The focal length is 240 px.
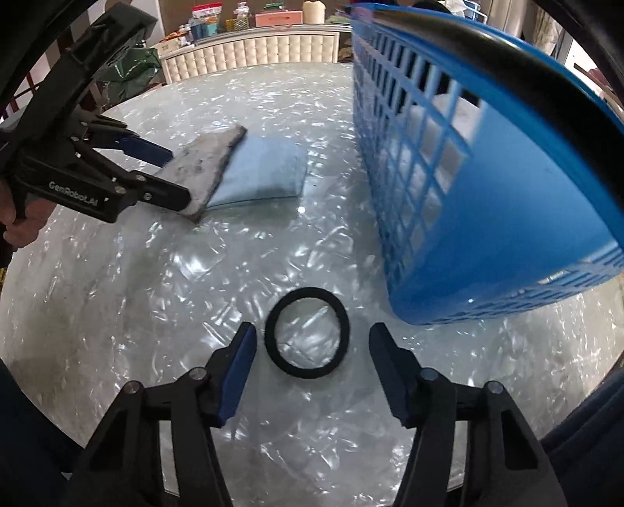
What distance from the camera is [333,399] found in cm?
10.4

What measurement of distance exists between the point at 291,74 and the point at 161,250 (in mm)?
329

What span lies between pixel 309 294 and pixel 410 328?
2.32 inches

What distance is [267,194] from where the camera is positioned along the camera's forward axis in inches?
5.97

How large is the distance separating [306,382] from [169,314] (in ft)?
0.287

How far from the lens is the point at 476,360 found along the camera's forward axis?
11.2 cm

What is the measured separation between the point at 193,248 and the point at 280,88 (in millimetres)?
257

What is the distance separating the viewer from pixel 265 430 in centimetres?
9.6

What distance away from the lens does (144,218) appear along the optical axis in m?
0.151

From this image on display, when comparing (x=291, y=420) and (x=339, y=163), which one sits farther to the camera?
(x=339, y=163)

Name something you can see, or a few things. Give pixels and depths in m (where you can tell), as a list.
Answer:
- black hair band [306, 332]
- grey cloth [206, 160]: 0.150 m

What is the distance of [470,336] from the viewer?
0.118 m

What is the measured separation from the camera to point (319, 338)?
119mm

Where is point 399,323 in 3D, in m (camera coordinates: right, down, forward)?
(0.047, 0.032, 0.122)

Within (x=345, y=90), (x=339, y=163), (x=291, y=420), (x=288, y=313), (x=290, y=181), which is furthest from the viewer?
(x=345, y=90)

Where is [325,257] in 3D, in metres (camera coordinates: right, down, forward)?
(0.007, -0.005, 0.140)

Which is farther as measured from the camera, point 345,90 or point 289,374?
point 345,90

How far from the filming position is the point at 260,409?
10.1cm
